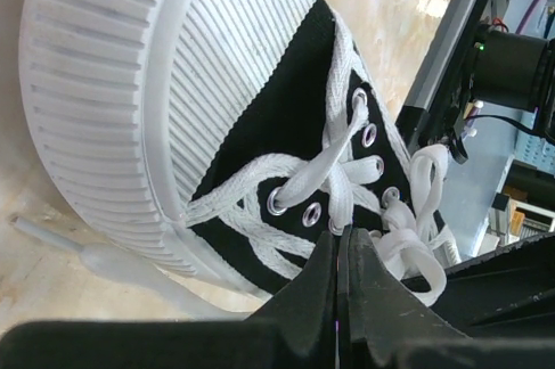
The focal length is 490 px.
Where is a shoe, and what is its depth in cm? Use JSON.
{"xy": [219, 141], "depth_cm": 12.0}
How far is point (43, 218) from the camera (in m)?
0.131
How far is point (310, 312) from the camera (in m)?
0.085
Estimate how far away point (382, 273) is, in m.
0.108
